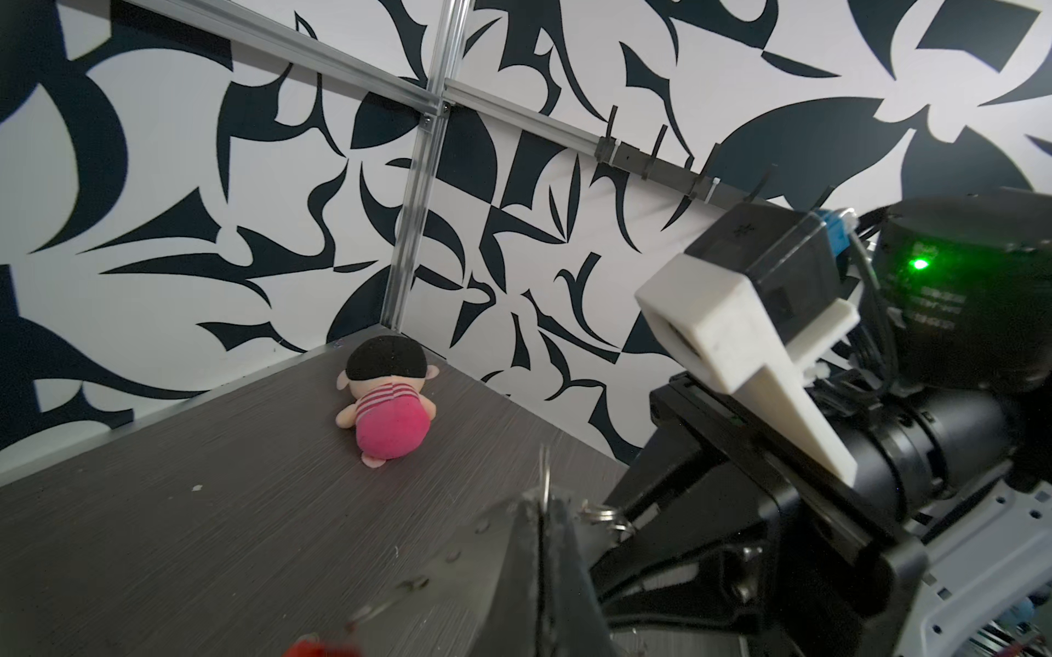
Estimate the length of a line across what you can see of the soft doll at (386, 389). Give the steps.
Physical span ≈ 16.9 cm
Opposite edges: (385, 461), (388, 335)
Span in pixels = √((388 - 385)² + (461 - 335)²) = 126 px
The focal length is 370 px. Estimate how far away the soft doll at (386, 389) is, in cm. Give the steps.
Depth = focal length × physical span / span in pixels = 370 × 16.9 / 126 = 49.6 cm
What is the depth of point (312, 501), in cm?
40.9
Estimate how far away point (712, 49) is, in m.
0.529
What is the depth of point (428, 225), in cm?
74.6
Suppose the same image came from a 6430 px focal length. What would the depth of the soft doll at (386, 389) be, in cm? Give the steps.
Depth = focal length × physical span / span in pixels = 6430 × 16.9 / 126 = 862.4 cm
